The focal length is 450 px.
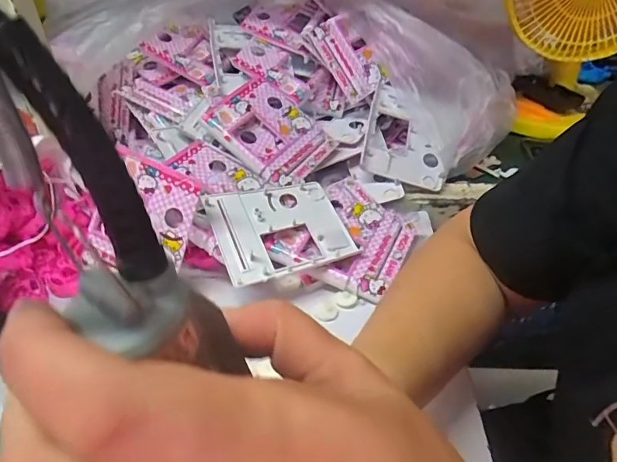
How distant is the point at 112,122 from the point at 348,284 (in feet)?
1.420

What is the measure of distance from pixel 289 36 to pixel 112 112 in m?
0.274

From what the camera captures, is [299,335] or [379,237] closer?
[299,335]

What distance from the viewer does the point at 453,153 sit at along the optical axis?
0.619m

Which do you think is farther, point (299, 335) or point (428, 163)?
point (428, 163)

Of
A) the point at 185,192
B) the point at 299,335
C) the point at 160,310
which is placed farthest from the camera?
the point at 185,192

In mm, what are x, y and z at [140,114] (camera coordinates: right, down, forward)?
(-222, -154, 588)

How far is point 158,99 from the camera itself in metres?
0.584

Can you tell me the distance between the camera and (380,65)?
0.644m

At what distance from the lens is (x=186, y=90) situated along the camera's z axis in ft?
1.997

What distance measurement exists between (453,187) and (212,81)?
1.155ft

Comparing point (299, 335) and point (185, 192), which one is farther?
point (185, 192)

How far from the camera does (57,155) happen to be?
21.80 inches

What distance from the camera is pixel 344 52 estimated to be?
2.047 feet

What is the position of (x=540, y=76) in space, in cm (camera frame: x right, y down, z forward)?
(38.4, -25.7, 78.4)

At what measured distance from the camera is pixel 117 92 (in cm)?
58.8

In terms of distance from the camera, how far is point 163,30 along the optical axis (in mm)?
629

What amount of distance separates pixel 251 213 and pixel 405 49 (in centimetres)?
31.3

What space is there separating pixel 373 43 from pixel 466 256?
387mm

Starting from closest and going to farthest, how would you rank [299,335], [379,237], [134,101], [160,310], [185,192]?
[160,310] < [299,335] < [185,192] < [379,237] < [134,101]

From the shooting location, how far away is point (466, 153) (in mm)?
616

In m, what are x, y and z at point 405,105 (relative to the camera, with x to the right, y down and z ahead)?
(0.130, -0.171, 0.626)

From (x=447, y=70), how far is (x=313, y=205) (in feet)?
0.895
